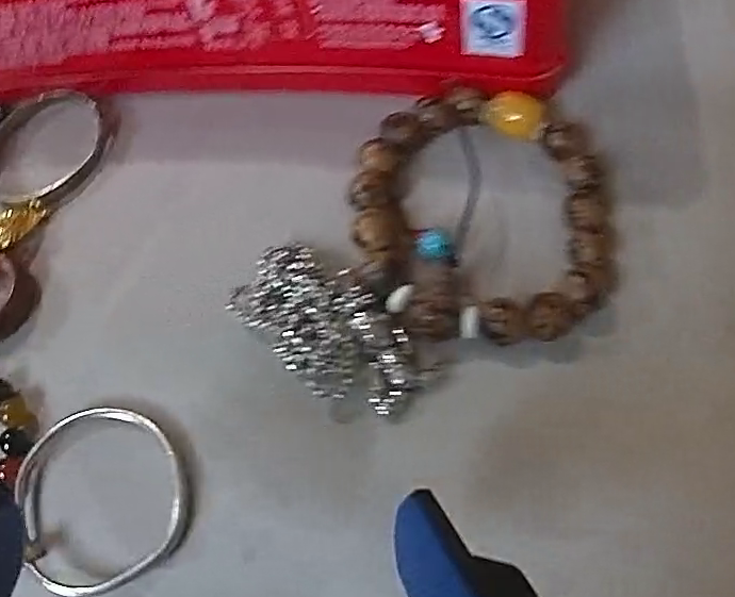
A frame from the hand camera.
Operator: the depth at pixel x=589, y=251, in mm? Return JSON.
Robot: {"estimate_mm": 155}
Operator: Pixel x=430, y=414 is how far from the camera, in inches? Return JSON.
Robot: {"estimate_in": 5.9}
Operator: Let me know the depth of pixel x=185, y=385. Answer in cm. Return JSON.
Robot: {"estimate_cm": 15.6}
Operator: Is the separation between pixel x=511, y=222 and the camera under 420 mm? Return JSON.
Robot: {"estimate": true}
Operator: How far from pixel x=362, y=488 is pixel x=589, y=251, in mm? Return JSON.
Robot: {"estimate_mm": 79}
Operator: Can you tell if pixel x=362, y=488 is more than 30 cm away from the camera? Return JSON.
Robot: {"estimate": false}
